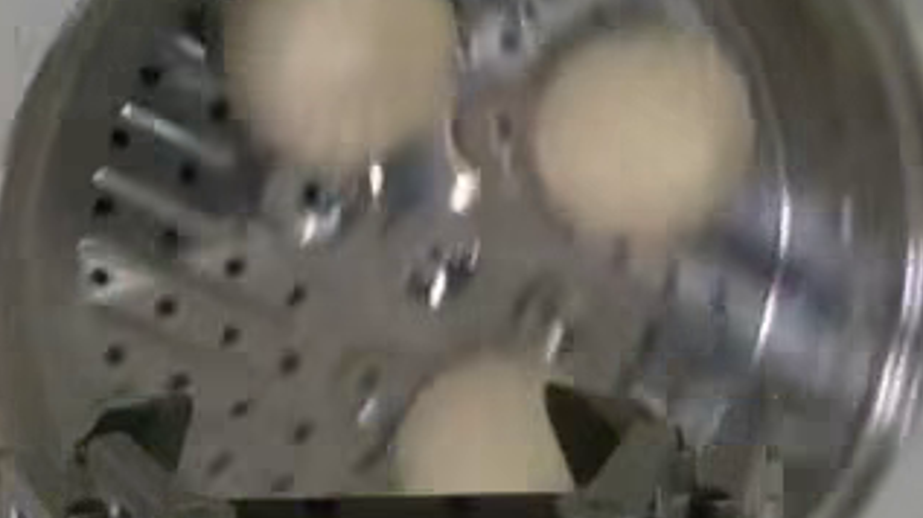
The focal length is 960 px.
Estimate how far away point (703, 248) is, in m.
0.361
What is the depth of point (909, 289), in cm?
32.3
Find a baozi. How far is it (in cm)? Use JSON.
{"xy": [342, 42], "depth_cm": 28.8}
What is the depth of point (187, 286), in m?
0.329
